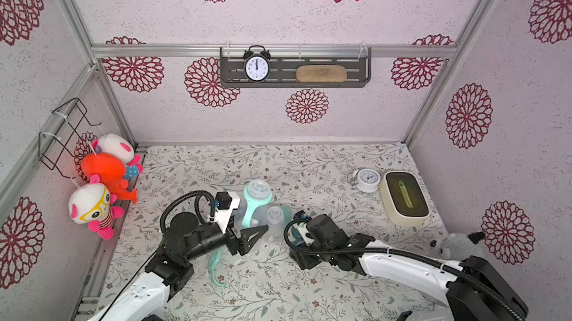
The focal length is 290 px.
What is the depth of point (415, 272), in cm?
51.0
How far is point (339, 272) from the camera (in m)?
0.893
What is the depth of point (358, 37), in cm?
93.4
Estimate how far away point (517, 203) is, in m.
0.762
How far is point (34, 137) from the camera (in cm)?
73.1
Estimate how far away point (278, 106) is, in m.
1.144
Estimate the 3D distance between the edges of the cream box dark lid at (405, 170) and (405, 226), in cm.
21.0
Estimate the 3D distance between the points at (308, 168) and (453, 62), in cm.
60.4
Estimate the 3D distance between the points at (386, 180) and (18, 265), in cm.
109.5
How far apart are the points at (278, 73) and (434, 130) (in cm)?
65.3
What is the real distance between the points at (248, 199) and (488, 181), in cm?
73.2
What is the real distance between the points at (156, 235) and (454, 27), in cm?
116.8
